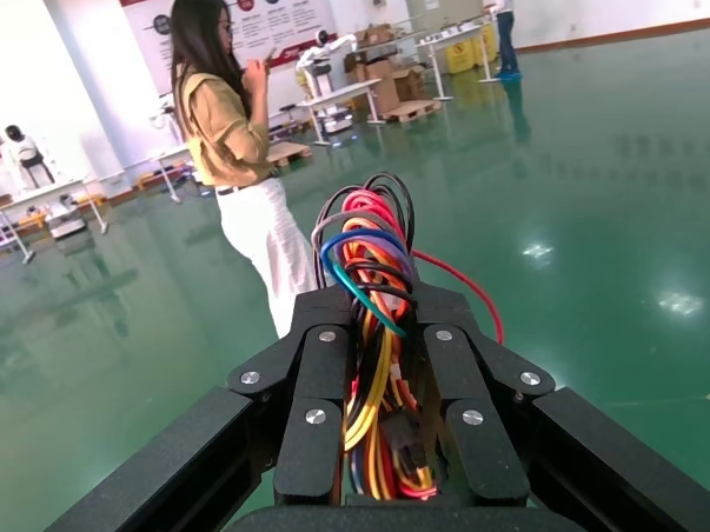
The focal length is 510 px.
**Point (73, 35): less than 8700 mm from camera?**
yes

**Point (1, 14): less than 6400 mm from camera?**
yes

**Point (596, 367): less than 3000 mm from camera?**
yes

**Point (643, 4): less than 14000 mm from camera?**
yes

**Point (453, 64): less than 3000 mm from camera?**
no

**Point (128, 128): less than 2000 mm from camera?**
no

